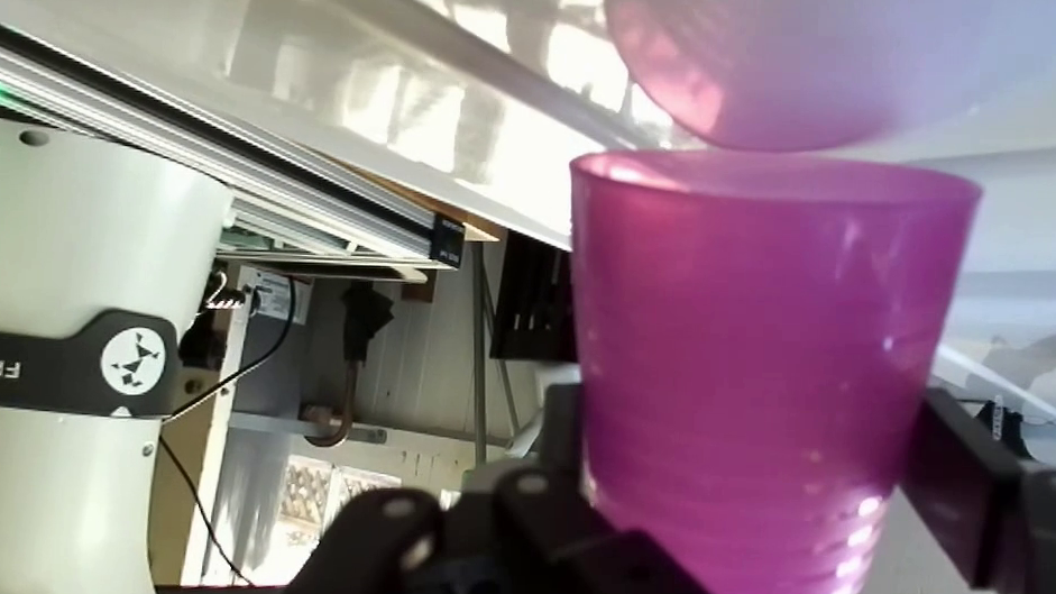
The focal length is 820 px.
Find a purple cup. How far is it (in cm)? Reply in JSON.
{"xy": [767, 263], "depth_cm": 12.2}
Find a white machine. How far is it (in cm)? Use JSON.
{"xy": [48, 229], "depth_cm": 42.2}
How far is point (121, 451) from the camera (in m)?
0.46
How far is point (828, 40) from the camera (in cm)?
13.7
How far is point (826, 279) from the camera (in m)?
0.12
